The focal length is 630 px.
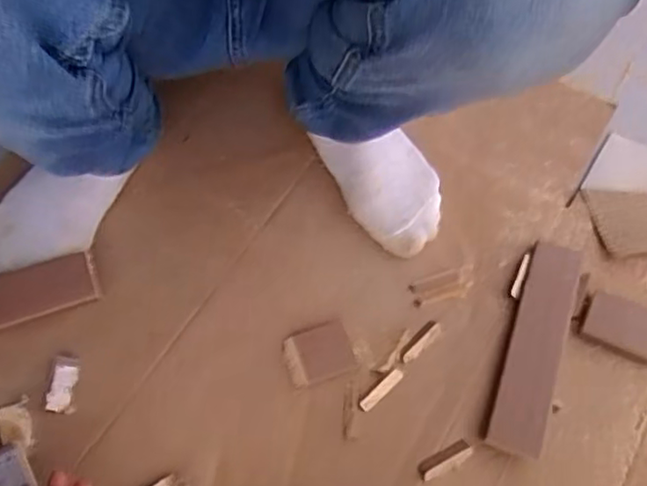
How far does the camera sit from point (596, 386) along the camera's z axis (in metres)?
0.579

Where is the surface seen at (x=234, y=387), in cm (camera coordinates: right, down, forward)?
(-8.1, 13.2, 57.2)

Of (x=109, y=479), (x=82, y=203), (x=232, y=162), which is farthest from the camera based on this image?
(x=232, y=162)

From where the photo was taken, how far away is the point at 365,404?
0.558 m

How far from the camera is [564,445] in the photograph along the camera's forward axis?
0.559 meters

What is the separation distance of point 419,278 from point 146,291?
269 mm

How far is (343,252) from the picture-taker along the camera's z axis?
0.634m

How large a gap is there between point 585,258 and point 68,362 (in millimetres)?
508

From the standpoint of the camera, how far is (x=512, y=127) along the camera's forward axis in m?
0.718

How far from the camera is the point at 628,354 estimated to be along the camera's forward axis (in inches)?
23.24

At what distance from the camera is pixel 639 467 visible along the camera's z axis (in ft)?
1.775

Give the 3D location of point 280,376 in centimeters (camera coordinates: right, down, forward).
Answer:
(-3.9, 12.2, 57.5)

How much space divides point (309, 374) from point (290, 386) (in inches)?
0.82

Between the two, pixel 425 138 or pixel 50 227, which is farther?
pixel 425 138

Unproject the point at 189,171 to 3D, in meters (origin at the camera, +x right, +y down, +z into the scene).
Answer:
(-0.143, -0.077, 0.670)

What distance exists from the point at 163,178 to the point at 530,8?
47.9 centimetres

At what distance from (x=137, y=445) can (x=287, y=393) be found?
0.138 meters

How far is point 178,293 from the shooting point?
612mm

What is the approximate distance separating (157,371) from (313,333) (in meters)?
0.147

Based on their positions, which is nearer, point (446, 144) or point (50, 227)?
point (50, 227)

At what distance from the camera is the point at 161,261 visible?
627 millimetres

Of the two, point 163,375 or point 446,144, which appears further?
point 446,144

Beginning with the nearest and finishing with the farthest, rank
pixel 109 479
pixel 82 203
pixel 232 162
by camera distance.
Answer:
pixel 109 479 < pixel 82 203 < pixel 232 162
